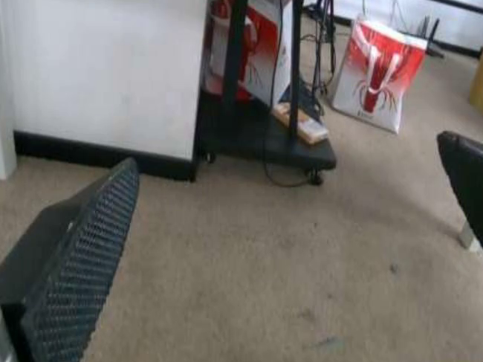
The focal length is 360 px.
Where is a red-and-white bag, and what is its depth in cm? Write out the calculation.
Position in the image: (379, 73)
Endpoints: (342, 61), (410, 86)
Apparent span = √((410 − 342)² + (86 − 61)²) = 72 px
Physical span ≈ 27.0 cm
Distance = focal length × physical span ÷ apparent span = 360 × 27.0 ÷ 72 = 135.0 cm
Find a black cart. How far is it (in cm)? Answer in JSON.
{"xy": [264, 129], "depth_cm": 107.3}
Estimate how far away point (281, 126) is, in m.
1.10
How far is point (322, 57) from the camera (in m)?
2.01
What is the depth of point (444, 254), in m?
0.95
